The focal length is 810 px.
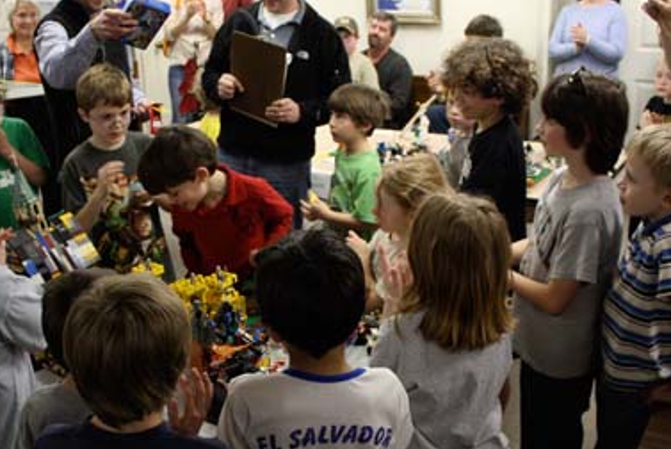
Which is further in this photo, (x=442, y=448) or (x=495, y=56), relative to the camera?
(x=495, y=56)

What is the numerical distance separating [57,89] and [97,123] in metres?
0.49

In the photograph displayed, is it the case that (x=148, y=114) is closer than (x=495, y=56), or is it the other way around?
(x=495, y=56)

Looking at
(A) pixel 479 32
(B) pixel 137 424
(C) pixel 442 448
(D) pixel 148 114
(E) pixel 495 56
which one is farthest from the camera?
(A) pixel 479 32

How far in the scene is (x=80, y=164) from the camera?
2754 mm

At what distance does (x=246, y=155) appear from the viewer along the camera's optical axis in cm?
330

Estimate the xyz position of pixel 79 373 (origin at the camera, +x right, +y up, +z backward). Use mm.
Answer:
(-426, -247, -1313)

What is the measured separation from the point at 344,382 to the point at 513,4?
18.3ft

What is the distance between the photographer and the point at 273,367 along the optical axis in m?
2.01

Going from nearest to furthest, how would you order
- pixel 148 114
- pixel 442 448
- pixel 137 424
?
pixel 137 424 → pixel 442 448 → pixel 148 114

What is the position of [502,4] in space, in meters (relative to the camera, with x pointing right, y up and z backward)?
(1.30, 1.72, -6.56)

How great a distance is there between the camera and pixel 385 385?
1538 millimetres

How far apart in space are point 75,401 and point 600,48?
497 centimetres

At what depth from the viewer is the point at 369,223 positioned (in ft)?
9.92

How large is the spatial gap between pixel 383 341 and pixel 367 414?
11.2 inches

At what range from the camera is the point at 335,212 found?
2992 millimetres

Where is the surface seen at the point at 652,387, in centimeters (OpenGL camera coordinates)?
(77, -40, -205)

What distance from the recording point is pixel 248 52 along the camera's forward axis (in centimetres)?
307

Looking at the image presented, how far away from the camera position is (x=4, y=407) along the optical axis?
5.91ft

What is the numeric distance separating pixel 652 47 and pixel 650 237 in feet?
15.4

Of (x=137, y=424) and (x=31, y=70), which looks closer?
(x=137, y=424)

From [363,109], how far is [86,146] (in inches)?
40.6

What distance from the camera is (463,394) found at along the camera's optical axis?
1733 mm
